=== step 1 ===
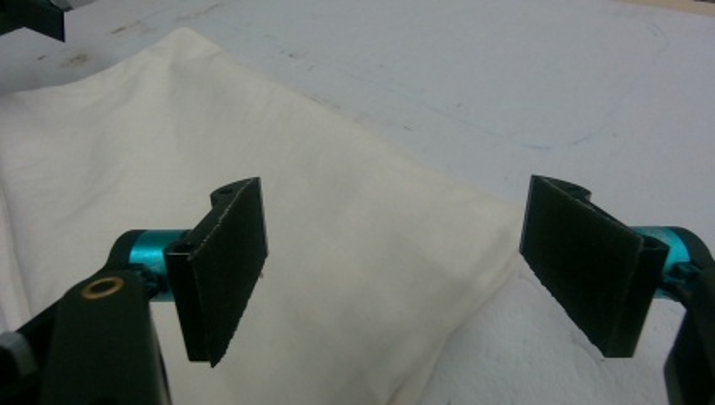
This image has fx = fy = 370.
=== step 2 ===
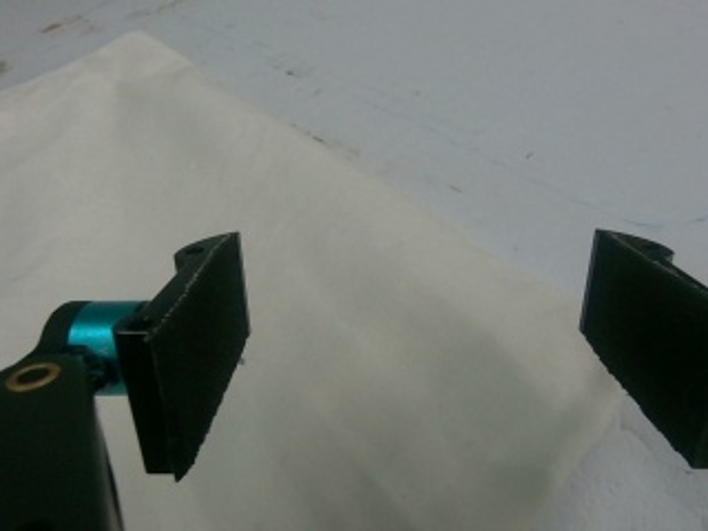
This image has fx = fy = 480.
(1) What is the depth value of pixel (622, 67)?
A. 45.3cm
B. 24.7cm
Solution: B
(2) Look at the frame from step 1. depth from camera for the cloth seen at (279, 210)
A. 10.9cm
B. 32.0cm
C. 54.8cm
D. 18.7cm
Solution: D
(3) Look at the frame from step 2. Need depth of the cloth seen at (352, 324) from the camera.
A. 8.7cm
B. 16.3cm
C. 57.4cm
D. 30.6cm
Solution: B
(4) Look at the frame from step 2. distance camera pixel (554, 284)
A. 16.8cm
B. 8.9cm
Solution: A
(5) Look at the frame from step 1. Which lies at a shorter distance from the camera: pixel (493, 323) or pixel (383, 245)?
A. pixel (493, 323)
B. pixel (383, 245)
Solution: A
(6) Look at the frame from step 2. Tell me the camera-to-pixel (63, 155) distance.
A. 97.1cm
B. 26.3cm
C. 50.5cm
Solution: B
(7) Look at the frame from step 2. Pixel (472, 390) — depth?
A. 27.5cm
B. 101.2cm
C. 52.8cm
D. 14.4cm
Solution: D
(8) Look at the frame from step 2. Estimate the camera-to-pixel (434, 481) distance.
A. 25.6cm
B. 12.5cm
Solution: B
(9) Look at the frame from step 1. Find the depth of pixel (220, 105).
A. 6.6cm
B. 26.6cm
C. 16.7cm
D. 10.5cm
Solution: B
